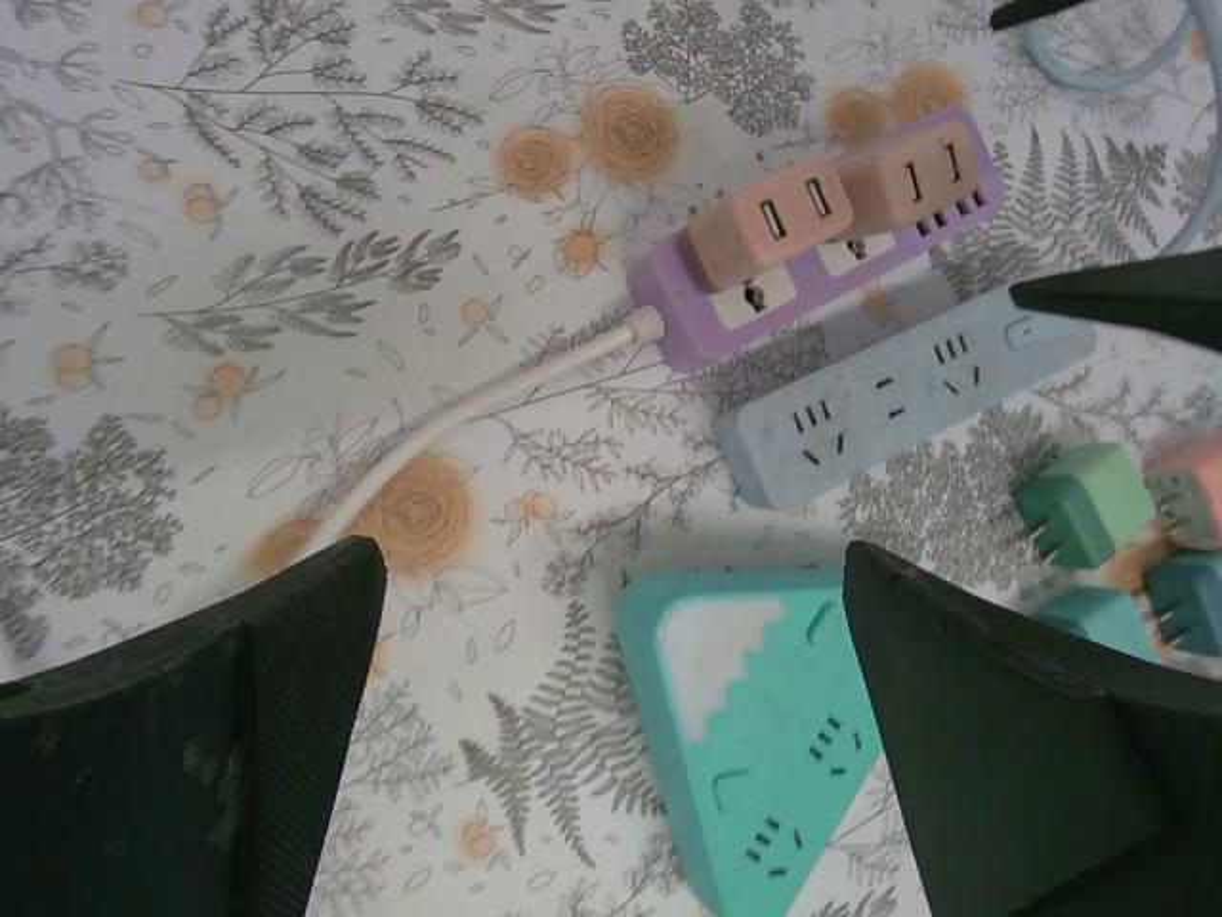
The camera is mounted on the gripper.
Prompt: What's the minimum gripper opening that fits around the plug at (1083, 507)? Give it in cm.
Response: approx. 5.3cm

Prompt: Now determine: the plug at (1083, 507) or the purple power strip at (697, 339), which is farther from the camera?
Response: the plug

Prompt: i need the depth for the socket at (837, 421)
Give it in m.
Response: approx. 0.287m

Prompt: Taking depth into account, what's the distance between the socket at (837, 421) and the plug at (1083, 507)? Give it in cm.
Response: approx. 12.4cm

